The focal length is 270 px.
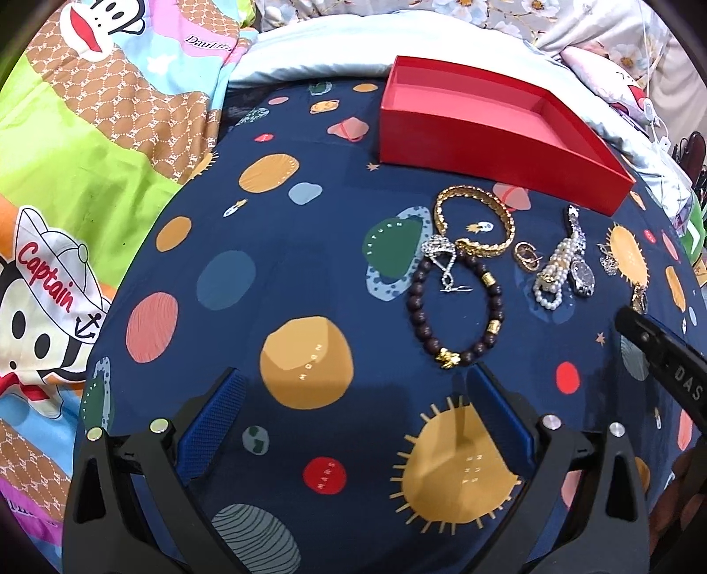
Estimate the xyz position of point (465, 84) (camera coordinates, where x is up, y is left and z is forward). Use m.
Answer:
(0.295, -0.163, 0.288)

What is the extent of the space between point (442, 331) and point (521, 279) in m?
0.067

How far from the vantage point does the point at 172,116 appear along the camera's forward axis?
0.857ft

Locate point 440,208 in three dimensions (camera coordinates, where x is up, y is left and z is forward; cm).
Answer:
(5.2, -5.7, 16.7)

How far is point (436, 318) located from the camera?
5.40 inches

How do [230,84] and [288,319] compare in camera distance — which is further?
[230,84]

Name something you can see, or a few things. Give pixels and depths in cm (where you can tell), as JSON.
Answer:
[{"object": "fine silver chain", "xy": [609, 262]}, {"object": "red box", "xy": [477, 141], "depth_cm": 16.3}, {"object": "silver watch", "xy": [579, 260], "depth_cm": 14.6}, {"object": "dark bead bracelet", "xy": [455, 309]}, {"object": "silver heart pendant", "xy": [439, 251], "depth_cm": 15.0}, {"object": "navy planet-print cloth", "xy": [282, 246], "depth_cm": 16.4}]

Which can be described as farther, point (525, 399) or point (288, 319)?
point (288, 319)

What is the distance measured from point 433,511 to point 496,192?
21.7 centimetres

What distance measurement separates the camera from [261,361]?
0.419 ft

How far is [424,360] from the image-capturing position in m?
0.126

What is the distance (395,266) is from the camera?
154 mm

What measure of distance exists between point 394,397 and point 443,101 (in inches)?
13.73

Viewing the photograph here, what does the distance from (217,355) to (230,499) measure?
3.04 inches

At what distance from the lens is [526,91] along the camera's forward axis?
10.36 inches

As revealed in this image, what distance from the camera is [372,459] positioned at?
4.04 inches

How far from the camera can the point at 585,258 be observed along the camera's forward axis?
0.154 metres

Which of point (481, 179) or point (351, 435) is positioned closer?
point (351, 435)
